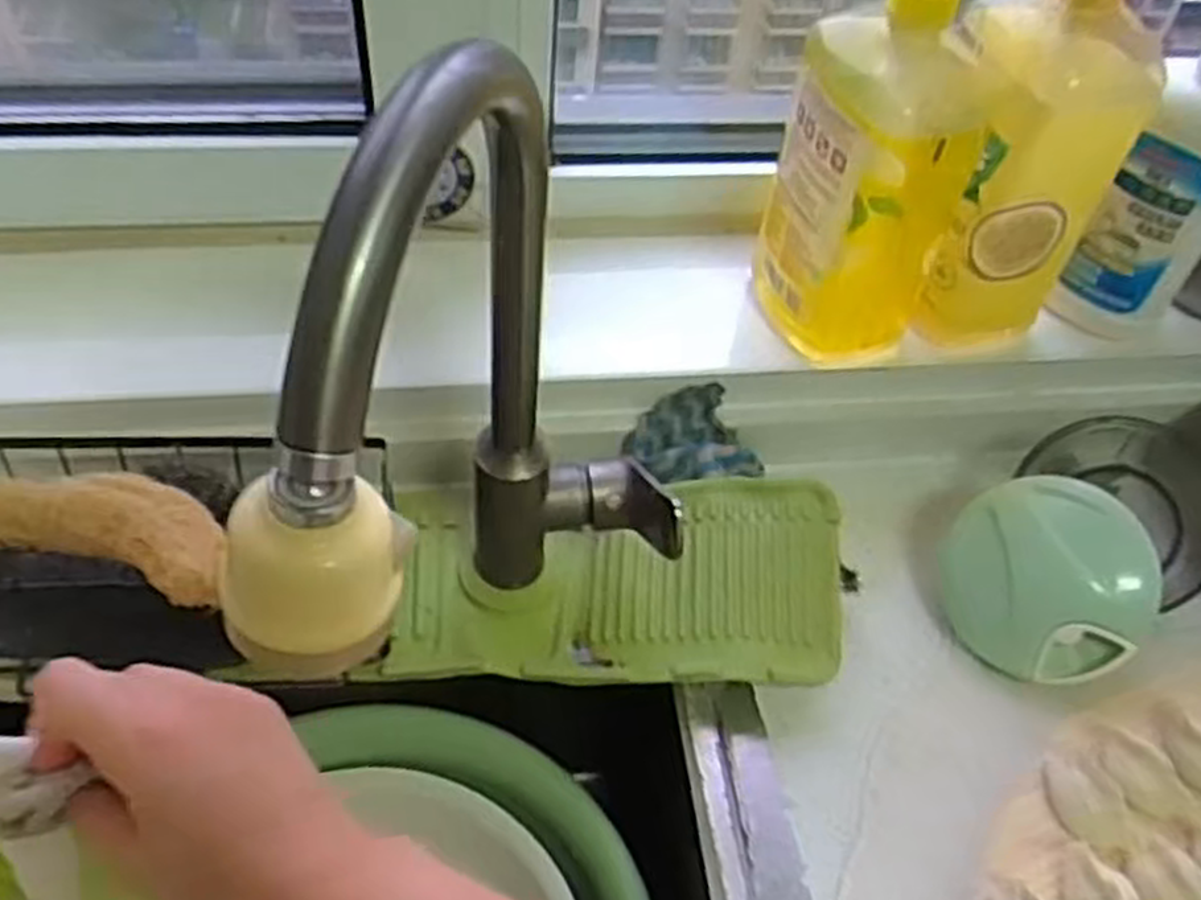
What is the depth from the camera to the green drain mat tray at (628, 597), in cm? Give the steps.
Edges: (404, 582), (840, 582)
Actual span across the line of sight ≈ 26.4 cm
Span in pixels = 840 - 404 = 436 px
Focal length ≈ 1060 px
Depth = focal length · actual span / span in pixels = 1060 · 26.4 / 436 = 64.2 cm
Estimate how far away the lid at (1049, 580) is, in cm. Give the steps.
Edges: (936, 580), (1163, 580)
Actual span across the line of sight ≈ 13.6 cm
Span in pixels = 1163 - 936 = 227 px
Depth = focal length · actual span / span in pixels = 1060 · 13.6 / 227 = 63.5 cm
